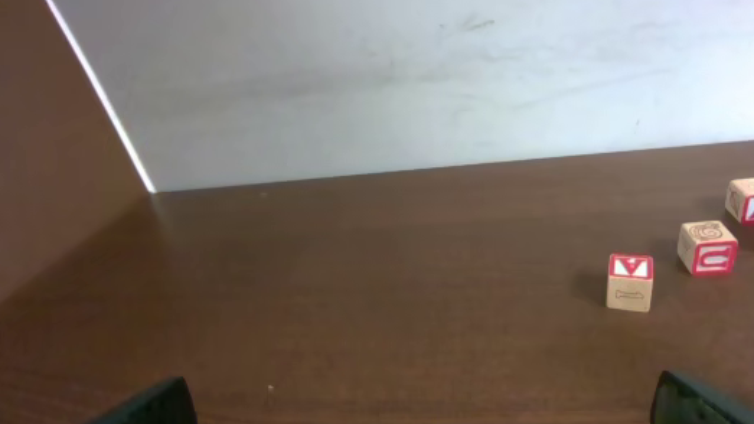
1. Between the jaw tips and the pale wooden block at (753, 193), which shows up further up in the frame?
the pale wooden block at (753, 193)
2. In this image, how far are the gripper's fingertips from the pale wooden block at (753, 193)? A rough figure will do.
43 cm
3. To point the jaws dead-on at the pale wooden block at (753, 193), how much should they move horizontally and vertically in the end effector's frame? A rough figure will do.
29 cm right, 7 cm down
